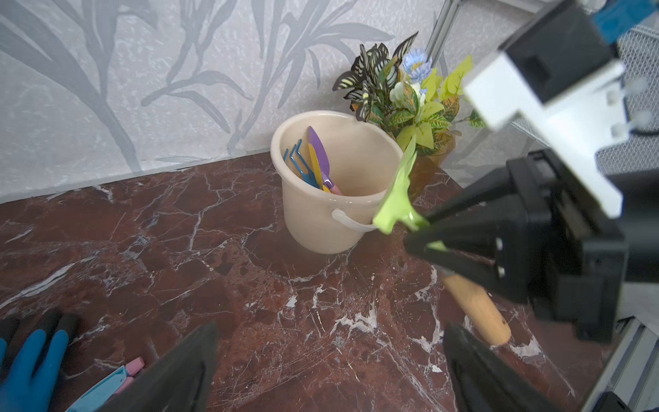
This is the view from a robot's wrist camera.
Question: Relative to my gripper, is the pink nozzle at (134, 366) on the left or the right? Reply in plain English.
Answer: The answer is left.

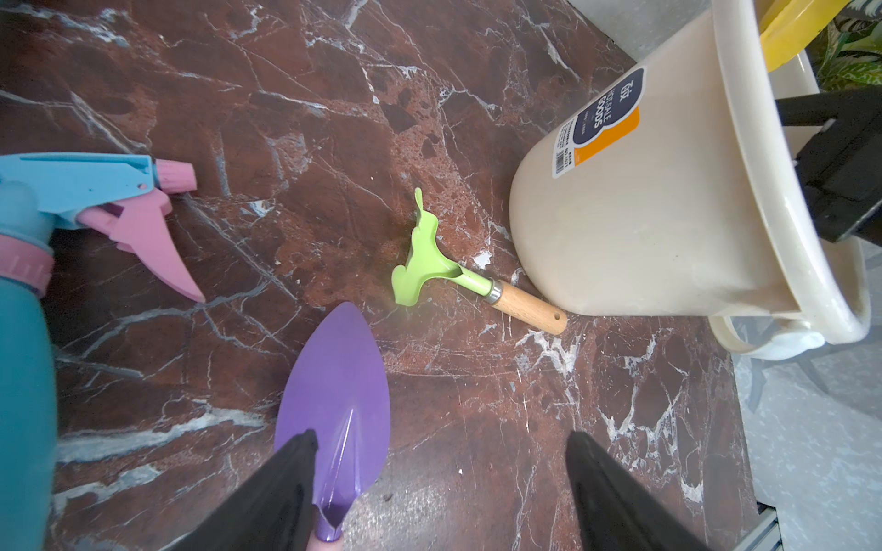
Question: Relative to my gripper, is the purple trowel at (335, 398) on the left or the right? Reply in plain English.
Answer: The answer is left.

